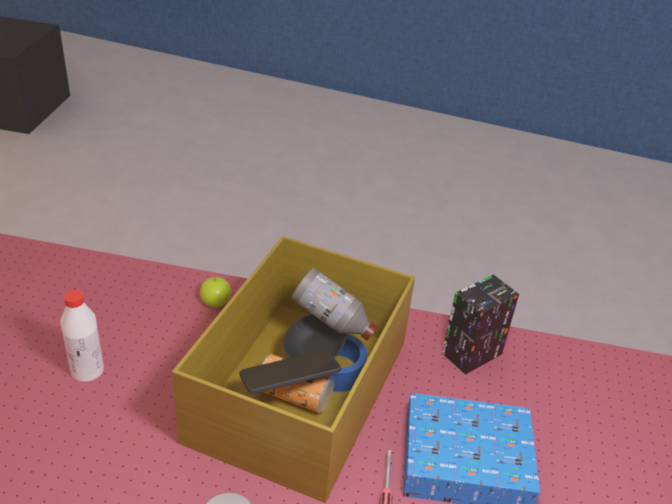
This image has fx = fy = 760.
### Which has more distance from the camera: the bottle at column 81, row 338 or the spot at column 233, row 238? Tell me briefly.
the spot at column 233, row 238

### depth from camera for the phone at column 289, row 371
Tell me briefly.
Looks like 1.25 metres.

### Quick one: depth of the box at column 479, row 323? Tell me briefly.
1.33 metres.

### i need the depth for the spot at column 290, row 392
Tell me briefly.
Roughly 1.28 metres.

